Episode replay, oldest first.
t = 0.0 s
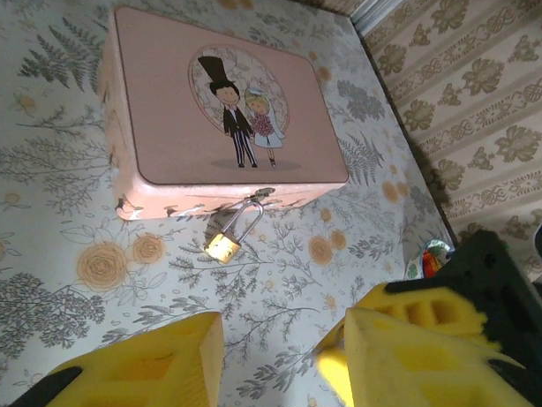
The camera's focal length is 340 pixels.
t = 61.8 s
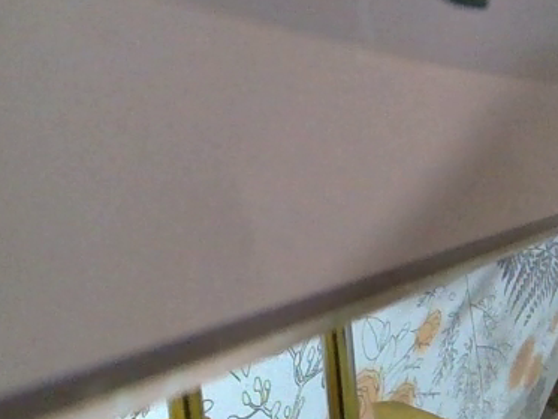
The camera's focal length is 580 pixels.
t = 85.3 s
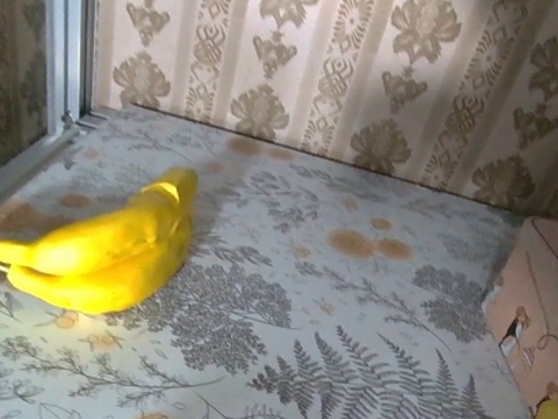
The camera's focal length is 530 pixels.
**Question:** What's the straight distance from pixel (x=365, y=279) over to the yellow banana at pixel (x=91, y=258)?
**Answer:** Approx. 0.222 m

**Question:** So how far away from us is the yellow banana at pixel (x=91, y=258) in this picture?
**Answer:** Approx. 0.301 m

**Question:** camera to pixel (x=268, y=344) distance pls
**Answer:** Approx. 0.344 m

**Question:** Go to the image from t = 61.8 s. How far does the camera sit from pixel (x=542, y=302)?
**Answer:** Approx. 0.390 m

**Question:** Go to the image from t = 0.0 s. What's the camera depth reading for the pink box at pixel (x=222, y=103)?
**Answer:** Approx. 0.330 m

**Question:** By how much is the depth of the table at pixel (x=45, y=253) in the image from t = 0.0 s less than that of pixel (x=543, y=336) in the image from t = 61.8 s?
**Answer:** 0.139 m

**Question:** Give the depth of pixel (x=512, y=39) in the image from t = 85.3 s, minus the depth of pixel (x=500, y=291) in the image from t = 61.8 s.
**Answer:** 0.212 m

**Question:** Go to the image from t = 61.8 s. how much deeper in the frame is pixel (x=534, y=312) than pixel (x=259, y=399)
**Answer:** Approx. 0.204 m

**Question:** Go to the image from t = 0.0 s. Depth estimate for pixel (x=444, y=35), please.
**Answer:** Approx. 0.663 m

